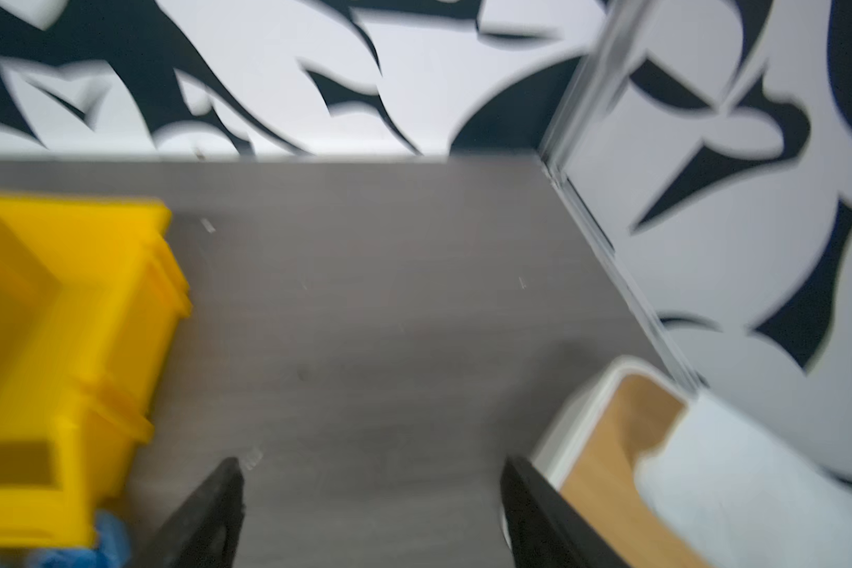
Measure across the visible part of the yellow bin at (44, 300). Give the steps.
True size: about 18.6 cm
Opposite edges: (43, 198), (43, 545)
Apparent size = 545 - 198 = 347 px
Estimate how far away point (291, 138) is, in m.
0.450
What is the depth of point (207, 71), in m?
0.384
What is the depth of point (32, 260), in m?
0.258
